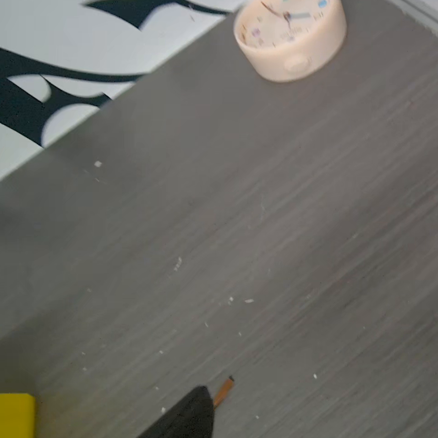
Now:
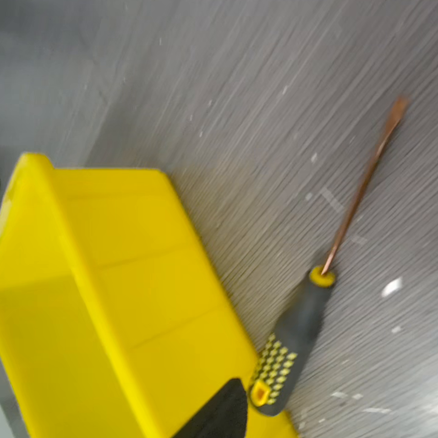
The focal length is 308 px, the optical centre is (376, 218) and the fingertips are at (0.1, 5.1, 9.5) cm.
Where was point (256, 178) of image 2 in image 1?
[113, 419]
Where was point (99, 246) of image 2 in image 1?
out of view
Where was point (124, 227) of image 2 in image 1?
out of view
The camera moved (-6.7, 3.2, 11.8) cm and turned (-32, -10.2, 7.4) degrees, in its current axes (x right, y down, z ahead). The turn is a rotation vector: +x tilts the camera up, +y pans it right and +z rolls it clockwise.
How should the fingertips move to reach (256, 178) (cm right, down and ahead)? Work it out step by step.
Same point in image 1: (113, 419)
Lens distortion: small, but non-square pixels can throw off triangulation
Depth by eye ≈ 19.5 cm
Right of the camera = (x − centre x) × depth / focal length = (256 − 376) × 19.5 / 308 = -7.6 cm
Down from the camera = (y − centre y) × depth / focal length = (178 − 218) × 19.5 / 308 = -2.5 cm
From the fingertips = (right, down, depth) − fingertips = (-7.6, -2.5, 19.5) − (0.1, 5.1, 9.5) = (-7.7, -7.6, 10.0) cm
Between the fingers? no
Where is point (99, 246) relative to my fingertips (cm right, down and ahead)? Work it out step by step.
Same point in image 1: out of view, so can't triangulate
Depth by eye ≈ 17.4 cm
Right of the camera ≈ -15.6 cm
Down from the camera ≈ 1.4 cm
From the fingertips = (right, down, depth) − fingertips = (-15.6, 1.4, 17.4) − (0.1, 5.1, 9.5) = (-15.7, -3.7, 7.9) cm
Between the fingers? no
